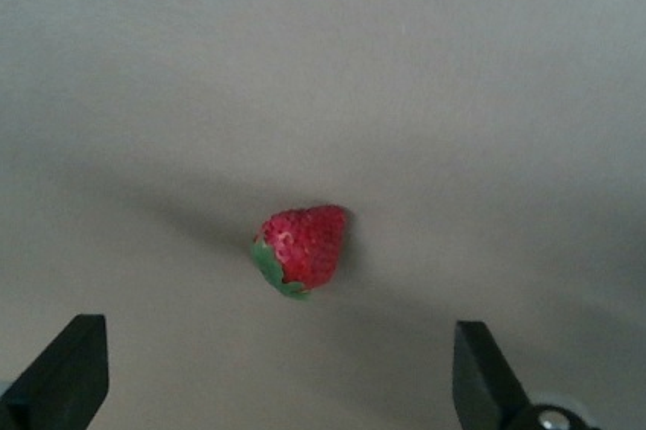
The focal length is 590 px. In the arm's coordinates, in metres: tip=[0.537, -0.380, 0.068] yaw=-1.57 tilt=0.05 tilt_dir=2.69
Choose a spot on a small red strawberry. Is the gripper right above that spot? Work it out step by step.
Small red strawberry: at (299, 244)
Where the gripper would land: (292, 290)
Gap right in the image ~ 0.003 m
Gap up in the image ~ 0.017 m
Image right, in the arm's axes = (cos(yaw), sin(yaw)) = (cos(-1.57), sin(-1.57)) = (0.001, -1.000)
Image up, in the arm's axes = (-sin(yaw), cos(yaw)) = (1.000, 0.001)
Move = gap right * image right + gap up * image up = 0.003 * (0.001, -1.000) + 0.017 * (1.000, 0.001) = (0.017, -0.003) m
Goal = tip + move = (0.537, -0.380) + (0.017, -0.003) = (0.554, -0.383) m
Length of the move = sqrt(0.017**2 + (-0.003)**2) = 0.017 m
Lined up (within 0.02 m)? 0.017 < 0.02, so yes
